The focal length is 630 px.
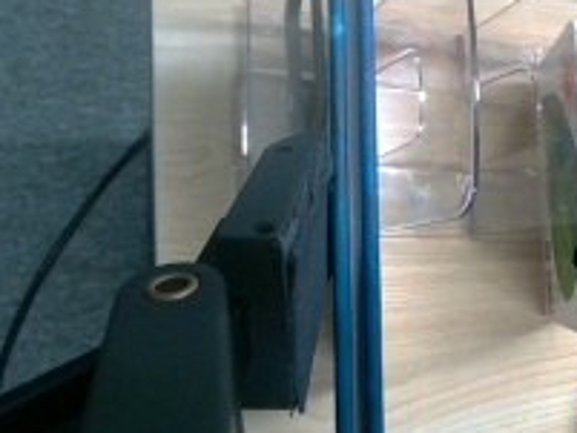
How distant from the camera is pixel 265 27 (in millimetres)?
385

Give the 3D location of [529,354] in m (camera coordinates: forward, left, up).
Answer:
(0.430, -0.172, -0.099)

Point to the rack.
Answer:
(432,12)

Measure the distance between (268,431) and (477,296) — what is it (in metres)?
0.163

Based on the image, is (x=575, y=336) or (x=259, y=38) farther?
(x=575, y=336)

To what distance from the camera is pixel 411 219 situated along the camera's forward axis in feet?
1.341

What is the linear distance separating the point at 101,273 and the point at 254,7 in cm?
67.6

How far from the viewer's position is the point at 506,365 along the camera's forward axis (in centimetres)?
42.3

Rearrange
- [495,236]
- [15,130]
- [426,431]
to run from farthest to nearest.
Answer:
[15,130], [495,236], [426,431]

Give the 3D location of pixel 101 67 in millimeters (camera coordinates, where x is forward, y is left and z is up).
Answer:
(997, 278, 230)

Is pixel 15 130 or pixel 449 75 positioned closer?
pixel 449 75

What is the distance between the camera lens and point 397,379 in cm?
39.7

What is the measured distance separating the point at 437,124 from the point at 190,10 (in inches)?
6.94

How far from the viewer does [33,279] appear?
3.111 ft

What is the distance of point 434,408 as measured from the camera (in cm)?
40.4

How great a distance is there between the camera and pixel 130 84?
100.8 cm

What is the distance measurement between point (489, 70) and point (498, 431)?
25.6 centimetres

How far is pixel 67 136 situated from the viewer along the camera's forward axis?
975mm
